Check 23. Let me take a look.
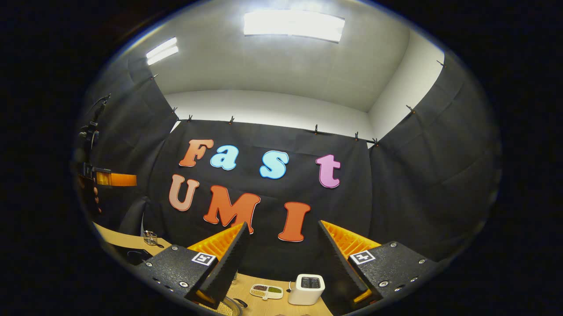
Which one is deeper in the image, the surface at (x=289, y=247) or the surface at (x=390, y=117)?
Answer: surface at (x=390, y=117)
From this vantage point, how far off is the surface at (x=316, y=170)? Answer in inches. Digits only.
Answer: 33.1
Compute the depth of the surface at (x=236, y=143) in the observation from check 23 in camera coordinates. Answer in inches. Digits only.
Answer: 37.4
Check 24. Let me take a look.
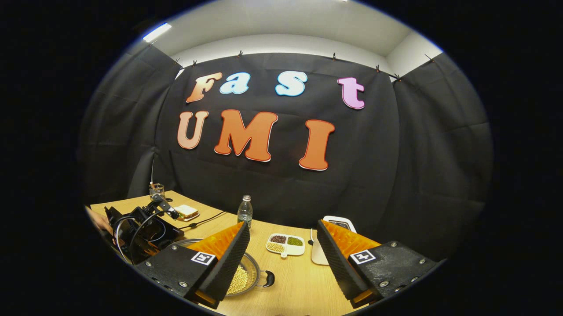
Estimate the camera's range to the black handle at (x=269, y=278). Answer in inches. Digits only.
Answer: 11.8
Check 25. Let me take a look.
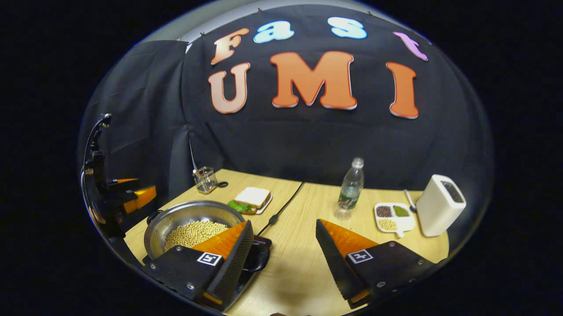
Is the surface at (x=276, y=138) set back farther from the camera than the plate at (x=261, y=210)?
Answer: yes
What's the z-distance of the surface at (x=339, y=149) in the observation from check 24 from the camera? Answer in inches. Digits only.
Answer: 26.0
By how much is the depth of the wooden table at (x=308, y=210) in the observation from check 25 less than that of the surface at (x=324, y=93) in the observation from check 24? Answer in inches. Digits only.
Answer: 6.6
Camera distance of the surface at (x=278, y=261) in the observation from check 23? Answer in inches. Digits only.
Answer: 25.3
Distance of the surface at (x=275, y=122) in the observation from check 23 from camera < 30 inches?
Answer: no
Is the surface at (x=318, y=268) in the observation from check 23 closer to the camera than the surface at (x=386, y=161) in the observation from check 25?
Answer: no
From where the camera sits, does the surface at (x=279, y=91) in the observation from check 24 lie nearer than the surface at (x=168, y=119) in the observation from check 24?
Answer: yes
